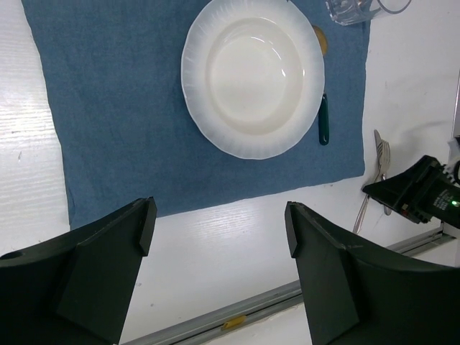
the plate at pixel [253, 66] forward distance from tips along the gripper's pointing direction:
10.8 inches
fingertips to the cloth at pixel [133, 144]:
8.9 inches
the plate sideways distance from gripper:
1.4 inches to the right
